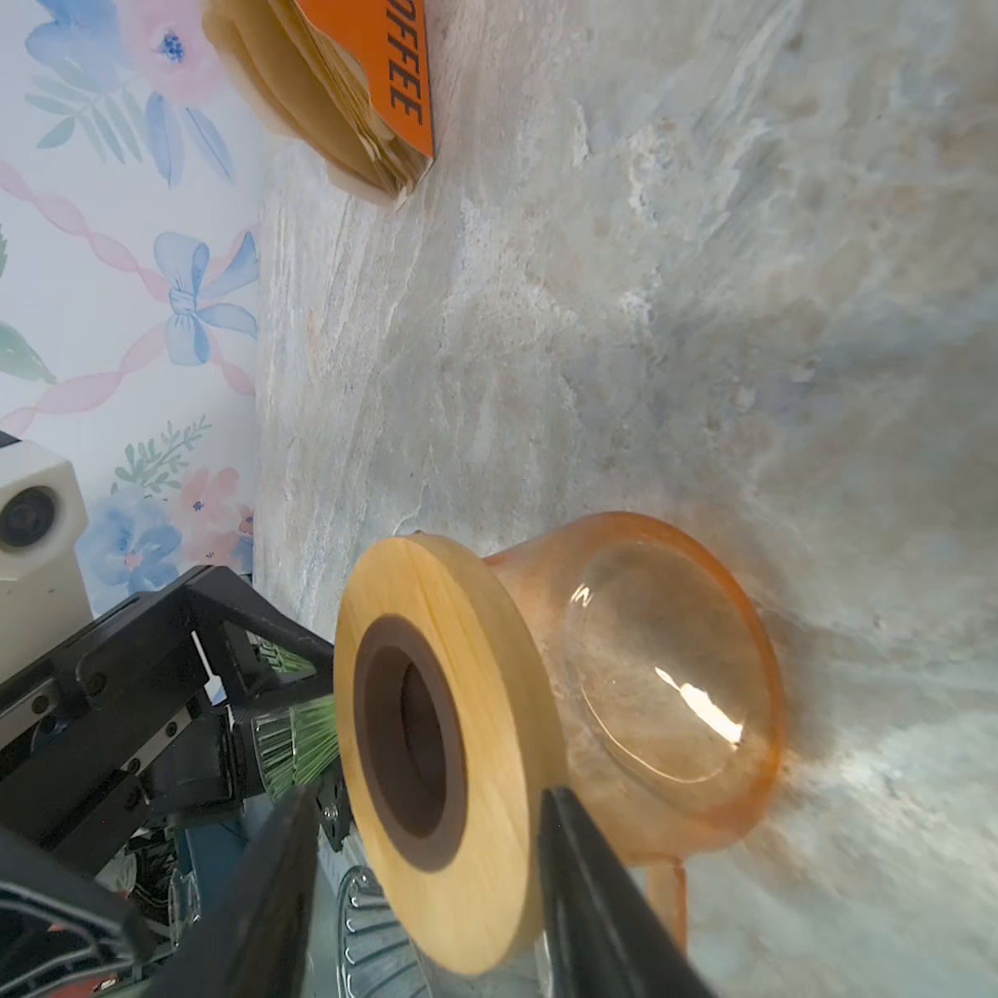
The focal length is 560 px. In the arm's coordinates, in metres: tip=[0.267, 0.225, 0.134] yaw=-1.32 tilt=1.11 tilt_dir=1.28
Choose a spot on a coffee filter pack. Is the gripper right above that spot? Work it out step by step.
Coffee filter pack: pixel (335, 86)
Spot straight below the gripper: (538, 779)
Gap right in the image ~ -0.194 m
Gap up in the image ~ 0.255 m
Image right, in the arm's axes = (cos(yaw), sin(yaw)) = (cos(-1.32), sin(-1.32)) = (0.248, -0.969)
Image up, in the arm's axes = (-sin(yaw), cos(yaw)) = (0.969, 0.248)
Move = gap right * image right + gap up * image up = -0.194 * (0.248, -0.969) + 0.255 * (0.969, 0.248) = (0.199, 0.251) m
New position = tip + move = (0.267, 0.225) + (0.199, 0.251) = (0.466, 0.476) m
Distance to move = sqrt(0.199**2 + 0.251**2) = 0.320 m
Lined up (within 0.02 m)? 0.320 >= 0.02, so no
